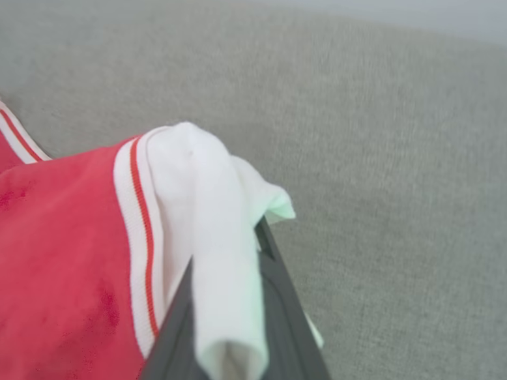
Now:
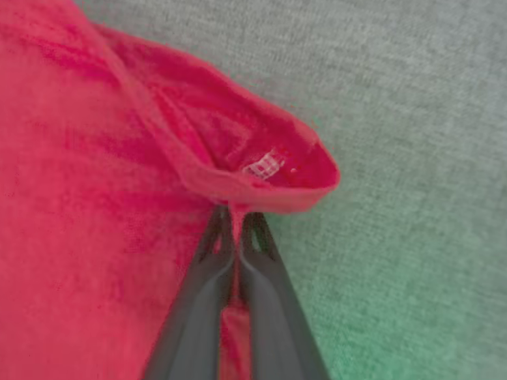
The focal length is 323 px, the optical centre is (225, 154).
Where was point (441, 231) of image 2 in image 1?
[285, 144]
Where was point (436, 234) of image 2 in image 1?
[283, 145]
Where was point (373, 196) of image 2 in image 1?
[254, 131]
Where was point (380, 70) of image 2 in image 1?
[254, 86]
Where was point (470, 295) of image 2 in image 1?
[302, 171]
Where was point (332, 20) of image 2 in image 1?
[235, 70]
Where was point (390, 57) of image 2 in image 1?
[258, 82]
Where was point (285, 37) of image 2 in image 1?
[217, 77]
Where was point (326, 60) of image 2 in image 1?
[233, 84]
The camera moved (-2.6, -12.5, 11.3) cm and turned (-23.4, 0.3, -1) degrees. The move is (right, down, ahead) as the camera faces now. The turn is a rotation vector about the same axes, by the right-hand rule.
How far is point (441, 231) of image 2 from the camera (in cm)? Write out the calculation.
Same point in image 1: (285, 144)
Lens distortion: small
Corrected for the turn = (285, 144) rotated by (23.4, -0.3, 1) degrees = (291, 4)
Disparity in y = 4 − 231 = -227 px
Pixels from centre = 4 − 154 = -150 px
Depth = (focal length × move down − pixels from centre × move ahead) ÷ disparity = (323 × (-12.5) − (-150) × 11.3) ÷ (-227) = (-4037.5 − (-1695)) ÷ (-227) = -2342.5 ÷ (-227) = 10.3 cm
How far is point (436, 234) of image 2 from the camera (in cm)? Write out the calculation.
Same point in image 1: (283, 145)
Lens distortion: small
Corrected for the turn = (283, 145) rotated by (23.4, -0.3, 1) degrees = (288, 5)
Disparity in y = 5 − 234 = -229 px
Pixels from centre = 5 − 154 = -149 px
Depth = (focal length × move down − pixels from centre × move ahead) ÷ disparity = (323 × (-12.5) − (-149) × 11.3) ÷ (-229) = (-4037.5 − (-1683.7)) ÷ (-229) = -2353.8 ÷ (-229) = 10.3 cm
